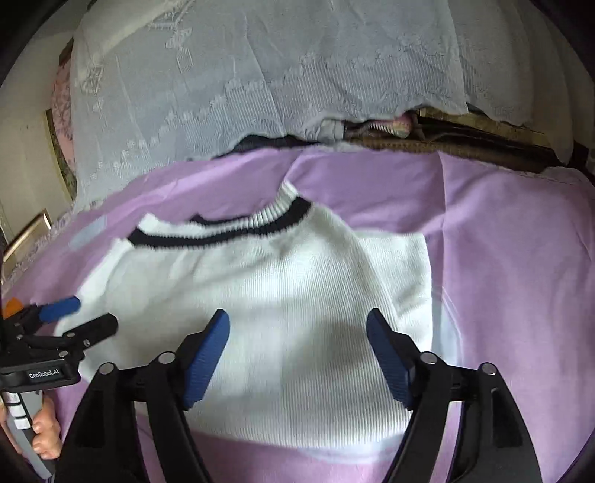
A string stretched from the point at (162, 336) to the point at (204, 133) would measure 24.2 in.
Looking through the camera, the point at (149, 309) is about 6.6 in away.
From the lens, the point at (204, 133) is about 22.3 in away.
